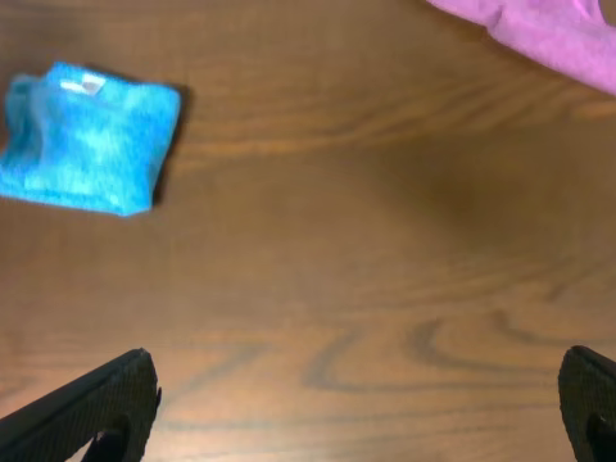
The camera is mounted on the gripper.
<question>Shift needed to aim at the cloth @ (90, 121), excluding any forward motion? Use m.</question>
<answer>left by 0.237; up by 0.005</answer>
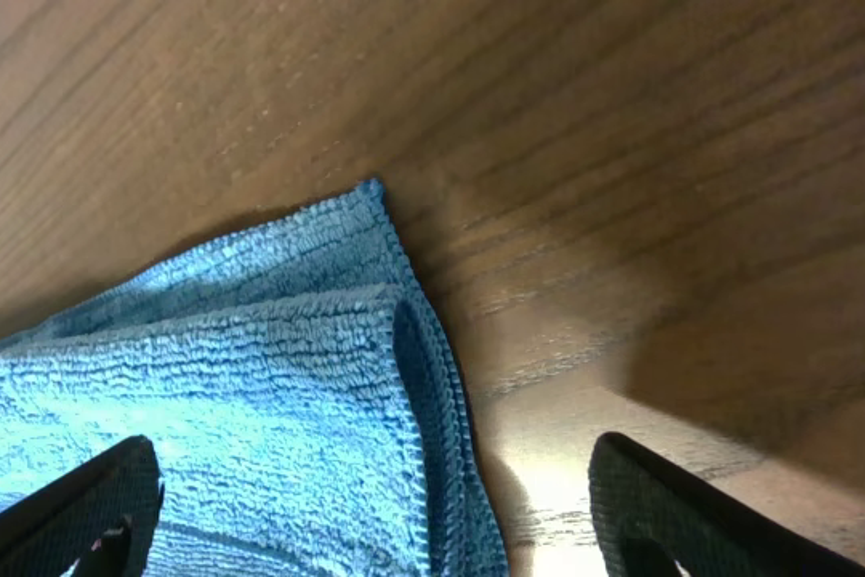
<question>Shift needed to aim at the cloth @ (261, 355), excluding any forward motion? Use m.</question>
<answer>left by 0.023; up by 0.008</answer>
